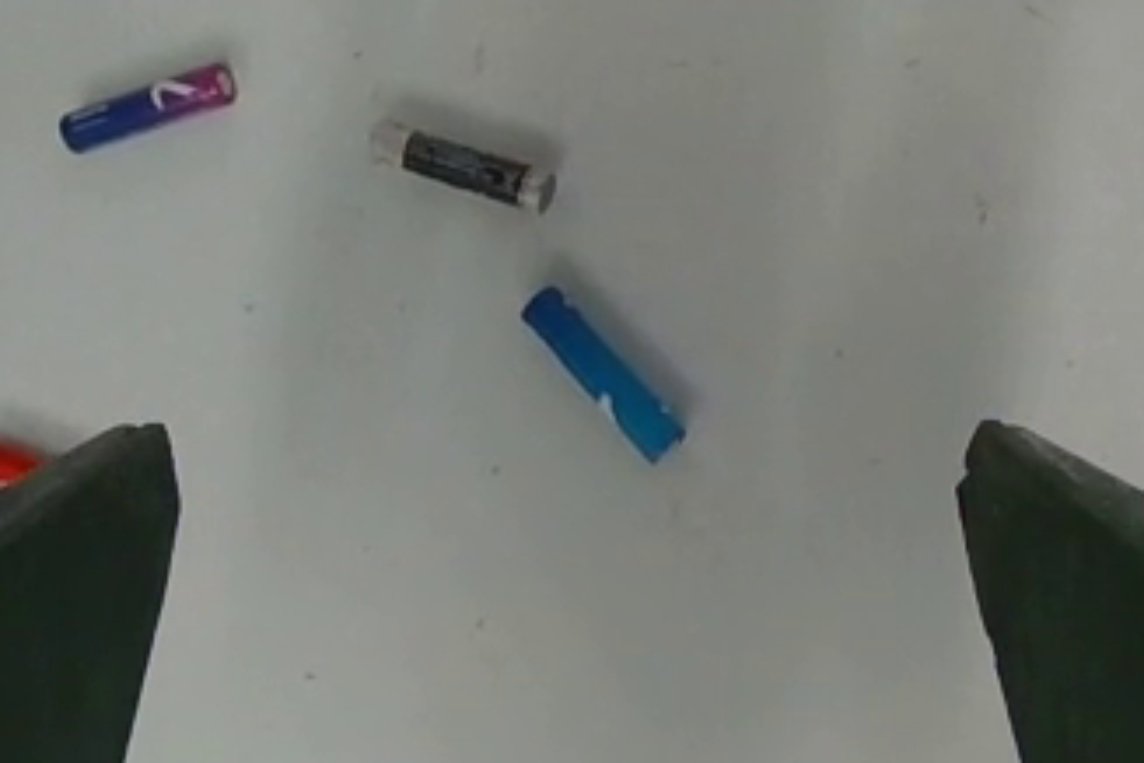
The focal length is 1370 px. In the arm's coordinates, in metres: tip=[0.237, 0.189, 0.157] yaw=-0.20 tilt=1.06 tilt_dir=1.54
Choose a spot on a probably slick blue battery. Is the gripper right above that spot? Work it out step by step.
Probably slick blue battery: at (610, 379)
Going straight down, the gripper lands at: (773, 473)
Offset right in the image ≈ -0.032 m
Offset up in the image ≈ 0.020 m
Image right, in the arm's axes = (cos(yaw), sin(yaw)) = (cos(-0.20), sin(-0.20)) = (0.980, -0.199)
Image up, in the arm's axes = (-sin(yaw), cos(yaw)) = (0.199, 0.980)
Move = offset right · image right + offset up · image up = -0.032 · (0.980, -0.199) + 0.020 · (0.199, 0.980) = (-0.027, 0.026) m
Goal = tip + move = (0.237, 0.189) + (-0.027, 0.026) = (0.210, 0.215) m
Distance to move = √((-0.027)² + 0.026²) = 0.037 m
Lined up (within 0.02 m)? 0.037 ≥ 0.02, so no
